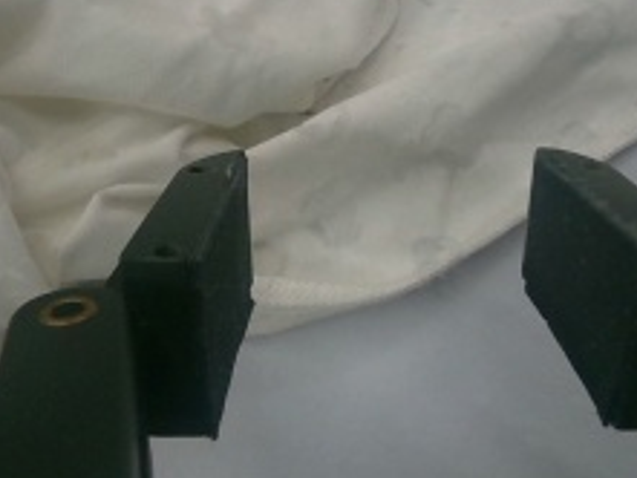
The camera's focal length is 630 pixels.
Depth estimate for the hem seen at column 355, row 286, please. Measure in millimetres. 157 millimetres
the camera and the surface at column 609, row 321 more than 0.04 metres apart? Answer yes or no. Yes
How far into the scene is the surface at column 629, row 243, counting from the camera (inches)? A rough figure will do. 3 inches
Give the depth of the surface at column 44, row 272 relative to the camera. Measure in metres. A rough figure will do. 0.13 metres
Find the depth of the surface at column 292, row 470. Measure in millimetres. 149 millimetres
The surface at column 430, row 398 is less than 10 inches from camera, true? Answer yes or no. Yes
